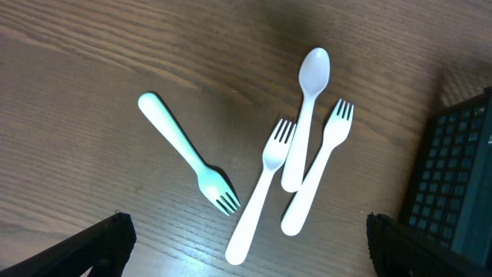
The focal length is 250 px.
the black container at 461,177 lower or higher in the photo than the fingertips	higher
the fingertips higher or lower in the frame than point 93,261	higher
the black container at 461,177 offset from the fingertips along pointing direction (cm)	10.3
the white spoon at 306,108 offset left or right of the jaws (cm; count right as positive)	6.5
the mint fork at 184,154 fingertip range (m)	0.185
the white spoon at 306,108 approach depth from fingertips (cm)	19.2
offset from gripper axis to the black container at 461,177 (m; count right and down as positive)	[0.182, 0.049]
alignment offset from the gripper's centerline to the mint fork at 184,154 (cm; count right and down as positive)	[-6.7, 6.0]
